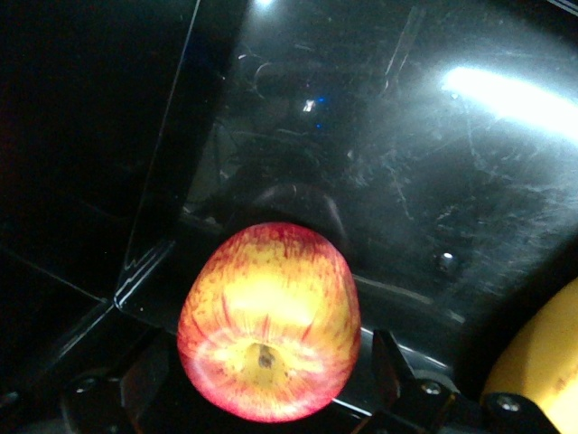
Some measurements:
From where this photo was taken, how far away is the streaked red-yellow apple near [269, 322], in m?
About 0.111 metres.
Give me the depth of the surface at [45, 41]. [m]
About 0.084 metres.
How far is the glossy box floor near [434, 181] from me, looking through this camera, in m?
About 0.158 metres.
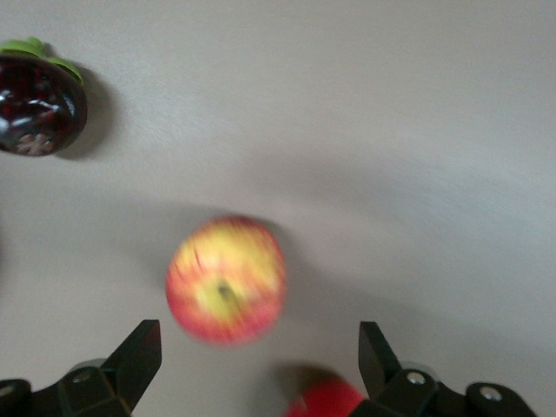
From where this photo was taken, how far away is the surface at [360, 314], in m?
About 0.255 metres.
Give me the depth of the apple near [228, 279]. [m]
About 0.178 metres.
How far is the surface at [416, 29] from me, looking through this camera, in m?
About 0.217 metres.
